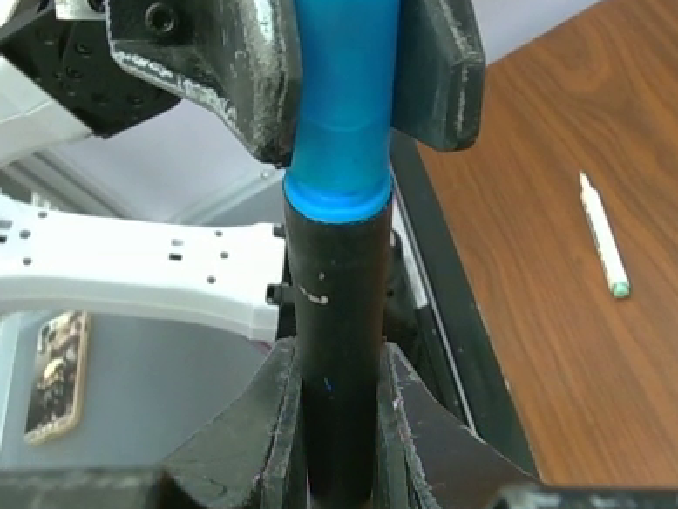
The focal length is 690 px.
Q: If I'm looking through this camera, how far away is pixel (152,63)? Answer in mm. A rough figure will do. Just the number.
A: 128
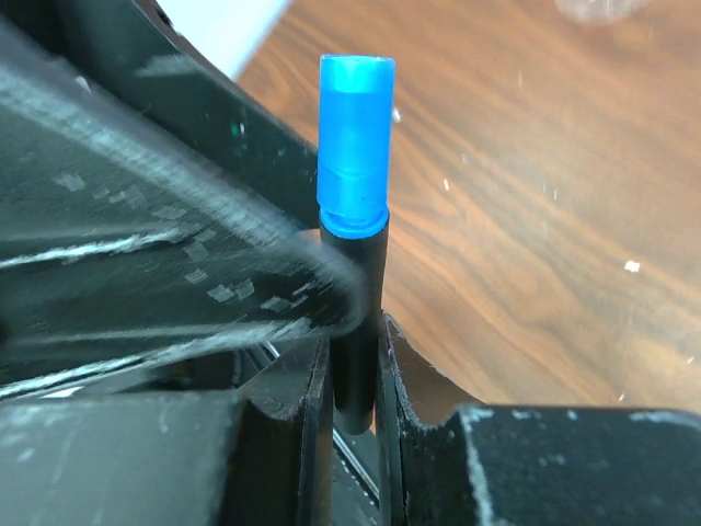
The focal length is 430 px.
Q: If I'm looking through this camera, how far away is pixel (528,90)? Answer in mm. A rough figure will do. Just the number.
A: 347
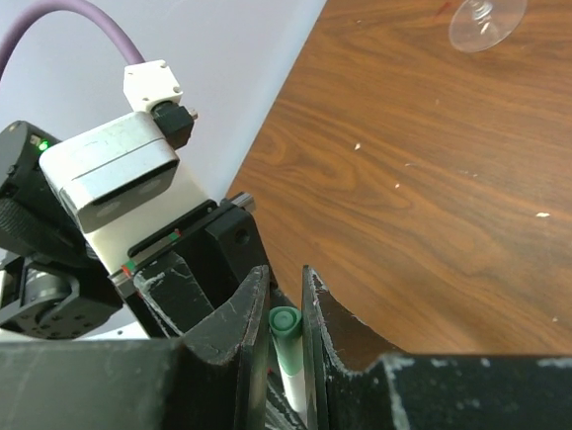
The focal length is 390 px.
Q: If I'm looking through this camera, how far away is pixel (387,204)? Answer in mm. A rough figure will do. Just the number.
A: 447
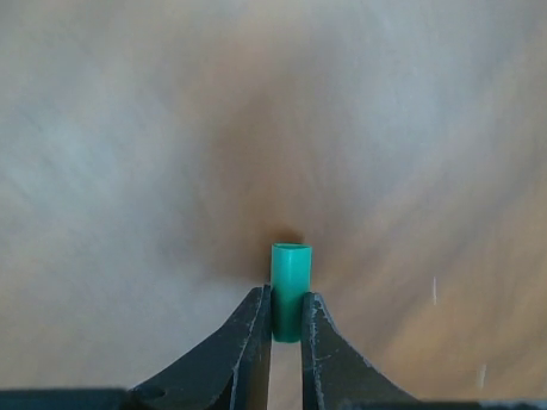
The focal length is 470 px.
Q: If I'm looking through this camera, how far away is pixel (310,61)? Answer in mm. A rough figure will do. Just the number.
A: 136
